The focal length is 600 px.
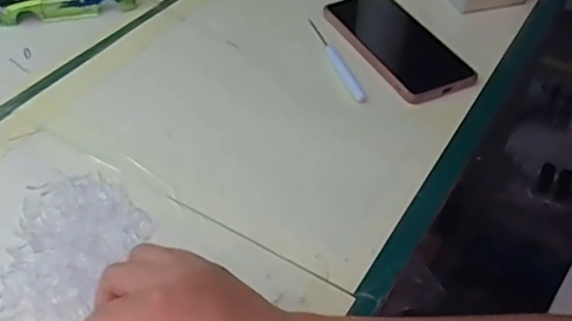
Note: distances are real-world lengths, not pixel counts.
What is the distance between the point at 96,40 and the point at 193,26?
0.299 ft

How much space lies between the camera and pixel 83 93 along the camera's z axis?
0.514m

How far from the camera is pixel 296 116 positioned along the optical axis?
1.673 feet

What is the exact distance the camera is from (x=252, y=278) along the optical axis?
393 mm

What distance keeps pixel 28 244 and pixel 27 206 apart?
0.035 meters

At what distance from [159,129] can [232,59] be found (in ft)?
0.358

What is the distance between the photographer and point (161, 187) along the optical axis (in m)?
0.443

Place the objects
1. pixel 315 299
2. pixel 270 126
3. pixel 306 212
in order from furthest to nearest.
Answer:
pixel 270 126, pixel 306 212, pixel 315 299

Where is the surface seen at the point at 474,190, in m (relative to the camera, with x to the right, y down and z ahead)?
(0.351, 0.055, 1.097)

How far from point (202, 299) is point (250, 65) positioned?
298mm

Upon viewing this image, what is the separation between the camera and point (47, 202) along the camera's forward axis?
0.430 metres

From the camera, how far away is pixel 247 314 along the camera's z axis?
307 mm

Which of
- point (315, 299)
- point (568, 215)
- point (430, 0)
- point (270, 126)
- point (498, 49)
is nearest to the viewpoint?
point (315, 299)

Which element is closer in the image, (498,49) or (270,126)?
(270,126)

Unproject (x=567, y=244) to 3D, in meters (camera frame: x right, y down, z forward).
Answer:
(0.502, 0.149, 1.041)

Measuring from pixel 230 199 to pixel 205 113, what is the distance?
98mm

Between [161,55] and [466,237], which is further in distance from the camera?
[466,237]

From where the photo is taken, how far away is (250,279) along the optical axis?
393 mm

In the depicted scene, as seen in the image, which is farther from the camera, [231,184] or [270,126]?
[270,126]

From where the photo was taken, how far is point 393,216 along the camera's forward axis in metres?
0.429

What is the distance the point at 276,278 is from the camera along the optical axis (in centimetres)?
39.4

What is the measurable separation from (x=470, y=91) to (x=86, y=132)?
1.086 ft

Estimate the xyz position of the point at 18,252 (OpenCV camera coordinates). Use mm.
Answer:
(-177, 61, 399)
